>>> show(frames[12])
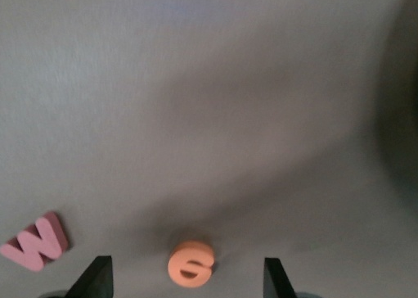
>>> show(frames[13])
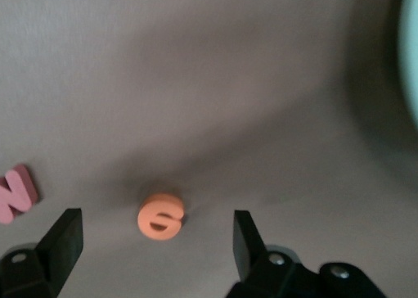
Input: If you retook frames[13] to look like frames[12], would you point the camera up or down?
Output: Up
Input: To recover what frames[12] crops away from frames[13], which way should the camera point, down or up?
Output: Down
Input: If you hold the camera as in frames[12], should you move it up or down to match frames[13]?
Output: Down
